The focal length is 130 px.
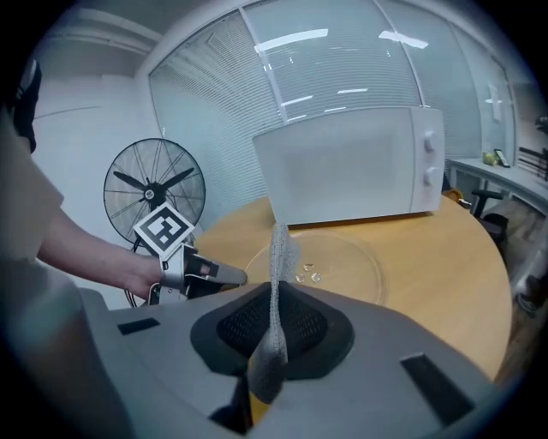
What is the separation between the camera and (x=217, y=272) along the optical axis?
0.619 feet

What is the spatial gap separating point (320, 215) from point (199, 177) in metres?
0.89

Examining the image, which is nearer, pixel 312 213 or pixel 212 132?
pixel 312 213

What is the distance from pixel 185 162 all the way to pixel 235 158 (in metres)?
0.37

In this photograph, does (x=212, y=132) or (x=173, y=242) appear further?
(x=212, y=132)

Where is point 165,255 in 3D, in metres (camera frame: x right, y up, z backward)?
(-0.142, -0.046, -0.136)

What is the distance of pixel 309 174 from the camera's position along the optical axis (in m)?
0.27

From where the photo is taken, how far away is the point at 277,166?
287mm

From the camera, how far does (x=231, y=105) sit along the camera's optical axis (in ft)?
2.33

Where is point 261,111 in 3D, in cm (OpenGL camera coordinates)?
(-8.8, 72.2, -71.3)

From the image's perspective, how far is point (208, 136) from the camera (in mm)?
838

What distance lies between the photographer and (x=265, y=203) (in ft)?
2.17

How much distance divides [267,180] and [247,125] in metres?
0.74

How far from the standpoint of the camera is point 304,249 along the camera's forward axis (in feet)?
0.92

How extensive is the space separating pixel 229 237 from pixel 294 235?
0.24 meters

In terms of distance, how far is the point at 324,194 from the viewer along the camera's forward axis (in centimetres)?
28.5

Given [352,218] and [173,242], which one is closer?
[173,242]
